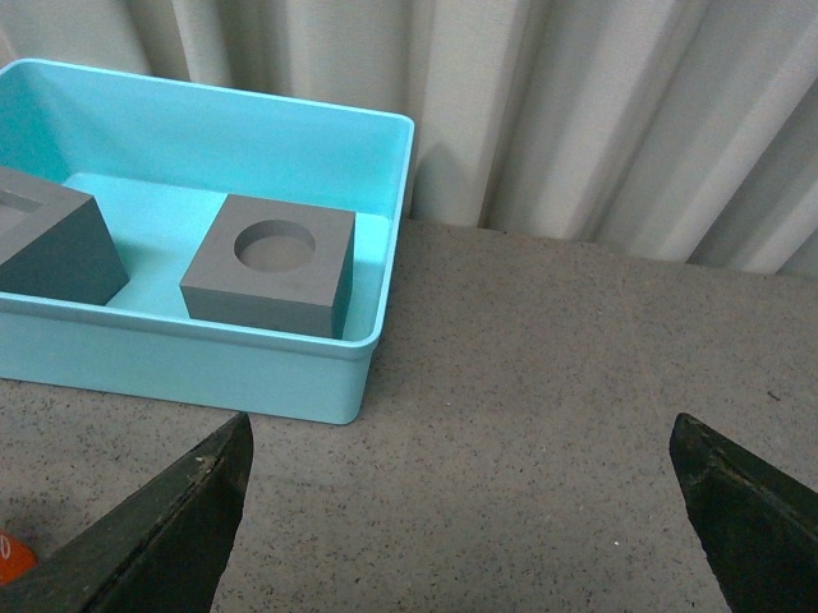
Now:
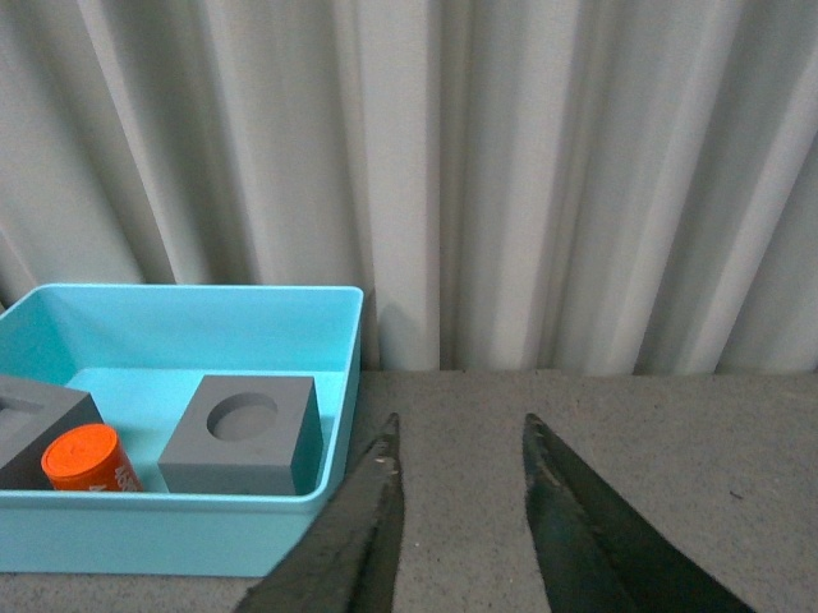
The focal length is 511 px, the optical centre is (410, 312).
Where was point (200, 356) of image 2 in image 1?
[219, 175]
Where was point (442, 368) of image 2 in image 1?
[481, 226]
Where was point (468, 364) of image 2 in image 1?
[506, 226]
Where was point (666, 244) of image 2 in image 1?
[773, 117]
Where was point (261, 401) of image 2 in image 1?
[294, 232]
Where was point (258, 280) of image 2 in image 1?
[291, 95]
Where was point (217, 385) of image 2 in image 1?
[245, 207]
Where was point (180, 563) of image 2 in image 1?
[201, 394]
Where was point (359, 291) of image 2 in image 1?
[410, 122]
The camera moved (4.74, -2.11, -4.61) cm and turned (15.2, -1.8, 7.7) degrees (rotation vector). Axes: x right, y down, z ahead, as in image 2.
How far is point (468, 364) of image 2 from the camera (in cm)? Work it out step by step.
In image 1: (506, 226)
Lens distortion: small
Without the rotation = (506, 226) rotated by (-15.2, 1.8, -7.7) degrees = (518, 349)
Disparity in x = 518 - 468 = 50 px
Pixels from centre = 518 - 410 = 108 px
Depth = (focal length × move right - pixels from centre × move ahead) / disparity = (511 × 4.74 - 108 × (-4.61)) / 50 = (2422.14 - (-497.88)) / 50 = 2920.02 / 50 = 58.4 cm
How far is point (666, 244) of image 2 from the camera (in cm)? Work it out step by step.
In image 1: (773, 117)
Lens distortion: small
Without the rotation = (773, 117) rotated by (-15.2, 1.8, -7.7) degrees = (750, 214)
Disparity in x = 750 - 666 = 84 px
Pixels from centre = 750 - 410 = 340 px
Depth = (focal length × move right - pixels from centre × move ahead) / disparity = (511 × 4.74 - 340 × (-4.61)) / 84 = (2422.14 - (-1567.4)) / 84 = 3989.54 / 84 = 47.5 cm
